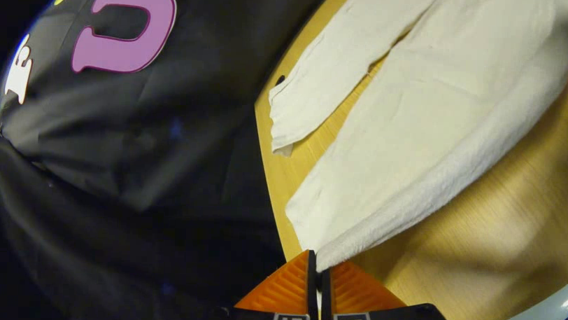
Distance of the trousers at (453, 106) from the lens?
Around 14.5 centimetres.

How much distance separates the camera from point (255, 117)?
Around 67.2 centimetres.

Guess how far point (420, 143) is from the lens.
Around 17.1 centimetres.

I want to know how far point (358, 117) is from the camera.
Around 25.6 centimetres.

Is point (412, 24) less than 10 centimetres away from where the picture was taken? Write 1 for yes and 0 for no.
0

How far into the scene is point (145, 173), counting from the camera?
Around 58.7 centimetres.

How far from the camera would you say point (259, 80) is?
Around 60.9 centimetres.

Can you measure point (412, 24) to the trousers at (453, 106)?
Around 15.7 centimetres.

